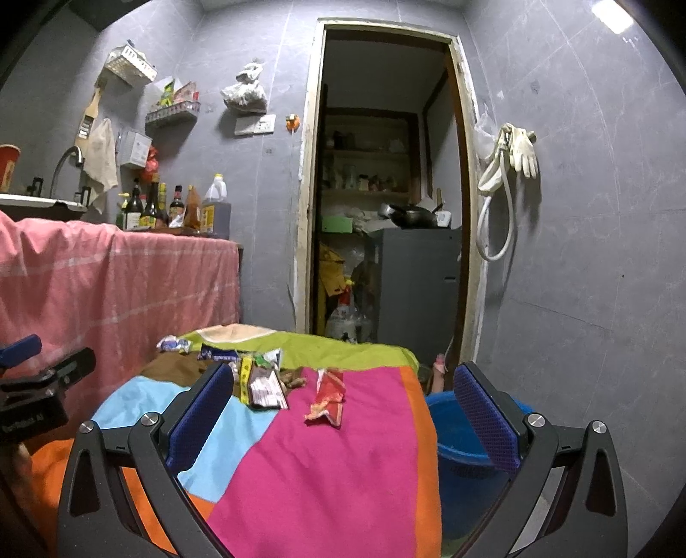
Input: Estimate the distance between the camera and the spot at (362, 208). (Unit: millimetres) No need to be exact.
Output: Approximately 2213mm
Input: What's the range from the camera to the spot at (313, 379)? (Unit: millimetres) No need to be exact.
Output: Approximately 406mm
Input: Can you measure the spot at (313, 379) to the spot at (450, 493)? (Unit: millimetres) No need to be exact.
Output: Approximately 319mm
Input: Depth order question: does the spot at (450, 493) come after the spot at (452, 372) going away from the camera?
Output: Nope
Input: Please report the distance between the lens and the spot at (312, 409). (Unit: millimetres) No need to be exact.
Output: Approximately 305mm
